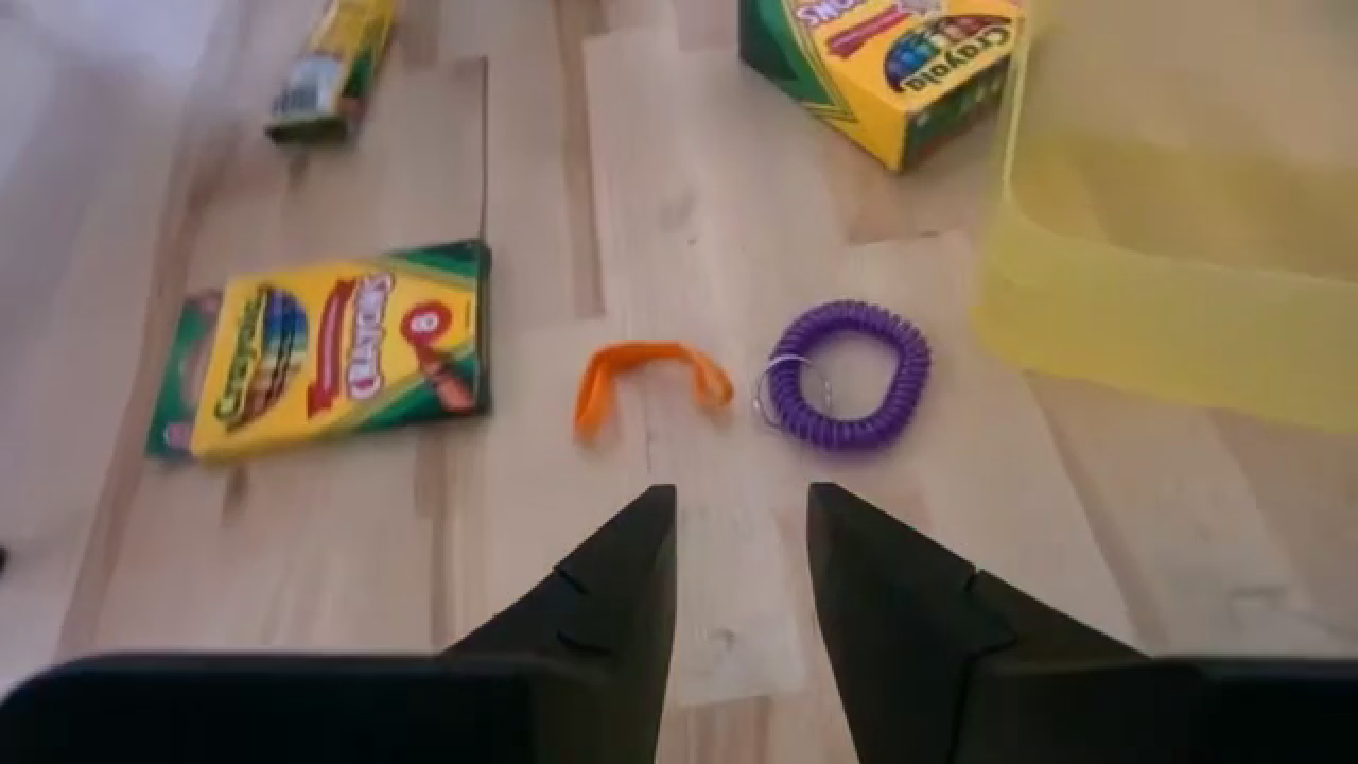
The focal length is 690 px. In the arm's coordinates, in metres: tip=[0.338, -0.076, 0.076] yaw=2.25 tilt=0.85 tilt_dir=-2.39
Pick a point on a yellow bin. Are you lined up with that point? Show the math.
Yellow bin: pixel (1172, 272)
Going straight down, the gripper lands at: (752, 617)
Offset right in the picture ≈ 0.100 m
Offset up in the picture ≈ 0.063 m
Picture right, in the arm's axes = (cos(yaw), sin(yaw)) = (cos(2.25), sin(2.25)) = (-0.628, 0.778)
Picture up, in the arm's axes = (-sin(yaw), cos(yaw)) = (-0.778, -0.628)
Move = offset right * picture right + offset up * picture up = 0.100 * (-0.628, 0.778) + 0.063 * (-0.778, -0.628) = (-0.112, 0.038) m
Goal = tip + move = (0.338, -0.076) + (-0.112, 0.038) = (0.226, -0.038) m
Length of the move = sqrt((-0.112)^2 + 0.038^2) = 0.118 m
Lined up (within 0.02 m)? 0.118 >= 0.02, so no
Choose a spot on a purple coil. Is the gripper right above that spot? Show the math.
Purple coil: pixel (841, 317)
Going straight down, the gripper lands at: (752, 617)
Offset right in the picture ≈ 0.033 m
Offset up in the picture ≈ 0.094 m
Picture right, in the arm's axes = (cos(yaw), sin(yaw)) = (cos(2.25), sin(2.25)) = (-0.628, 0.778)
Picture up, in the arm's axes = (-sin(yaw), cos(yaw)) = (-0.778, -0.628)
Move = offset right * picture right + offset up * picture up = 0.033 * (-0.628, 0.778) + 0.094 * (-0.778, -0.628) = (-0.094, -0.033) m
Goal = tip + move = (0.338, -0.076) + (-0.094, -0.033) = (0.244, -0.109) m
Length of the move = sqrt((-0.094)^2 + (-0.033)^2) = 0.100 m
Lined up (within 0.02 m)? 0.100 >= 0.02, so no
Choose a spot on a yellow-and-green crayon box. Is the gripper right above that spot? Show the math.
Yellow-and-green crayon box: pixel (894, 64)
Going straight down, the gripper lands at: (752, 617)
Offset right in the picture ≈ 0.062 m
Offset up in the picture ≈ 0.189 m
Picture right, in the arm's axes = (cos(yaw), sin(yaw)) = (cos(2.25), sin(2.25)) = (-0.628, 0.778)
Picture up, in the arm's axes = (-sin(yaw), cos(yaw)) = (-0.778, -0.628)
Move = offset right * picture right + offset up * picture up = 0.062 * (-0.628, 0.778) + 0.189 * (-0.778, -0.628) = (-0.186, -0.070) m
Goal = tip + move = (0.338, -0.076) + (-0.186, -0.070) = (0.152, -0.146) m
Length of the move = sqrt((-0.186)^2 + (-0.070)^2) = 0.199 m
Lined up (within 0.02 m)? 0.199 >= 0.02, so no
